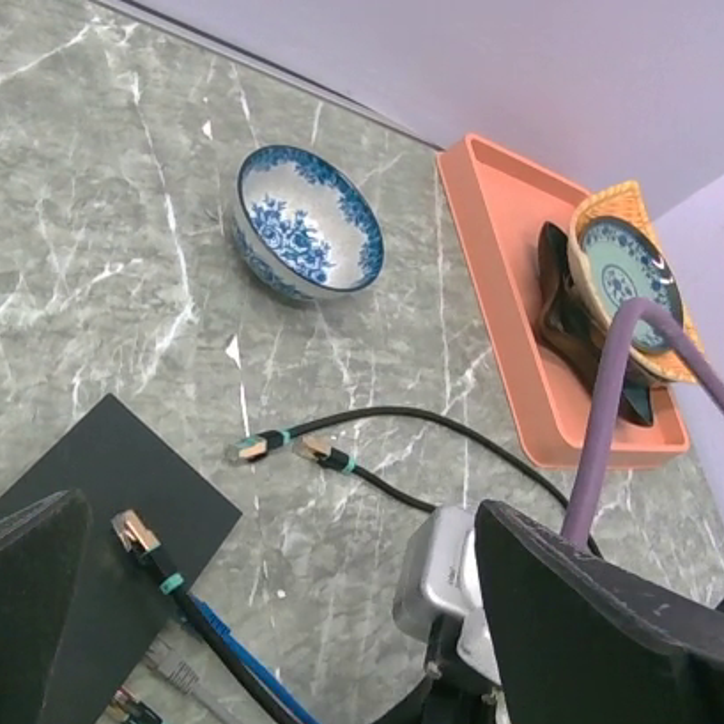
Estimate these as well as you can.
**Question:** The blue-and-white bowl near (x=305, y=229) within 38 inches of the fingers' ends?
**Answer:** Yes

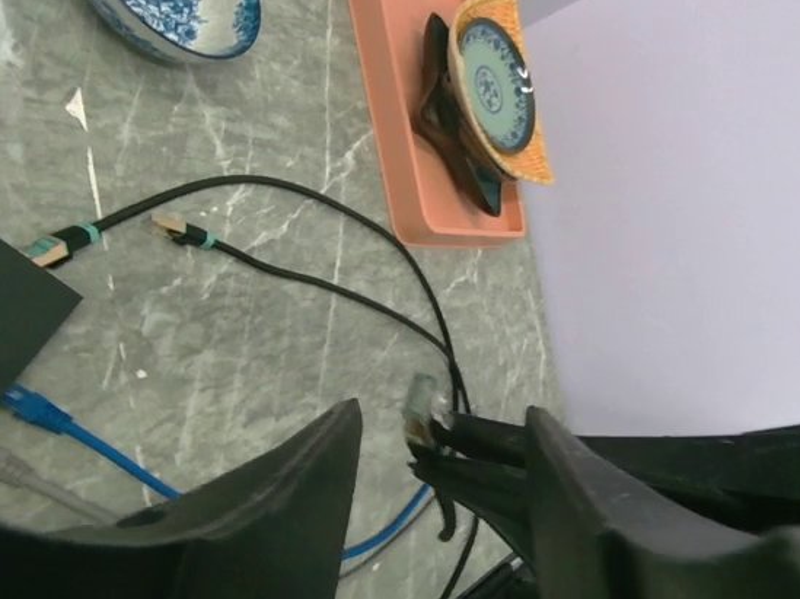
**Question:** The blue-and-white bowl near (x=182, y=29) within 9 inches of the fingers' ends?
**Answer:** No

